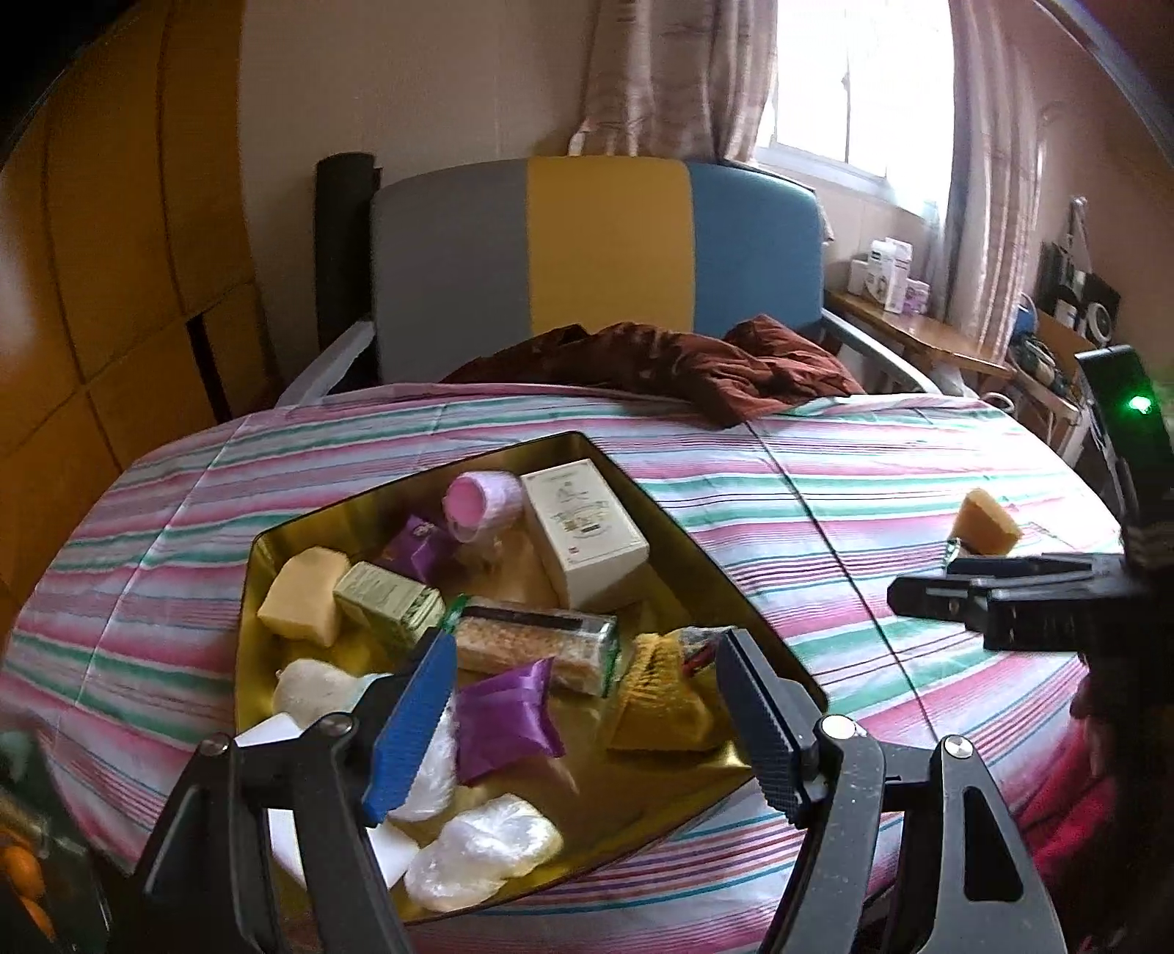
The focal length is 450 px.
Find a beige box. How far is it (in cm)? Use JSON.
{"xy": [588, 544], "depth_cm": 26.1}
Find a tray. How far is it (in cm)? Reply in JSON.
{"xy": [609, 803], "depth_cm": 19.6}
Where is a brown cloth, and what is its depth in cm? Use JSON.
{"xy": [764, 369], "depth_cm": 50.8}
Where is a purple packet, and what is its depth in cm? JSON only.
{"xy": [503, 720], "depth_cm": 19.2}
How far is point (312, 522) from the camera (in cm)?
29.6
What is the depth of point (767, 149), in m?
0.963
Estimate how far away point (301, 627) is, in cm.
24.2
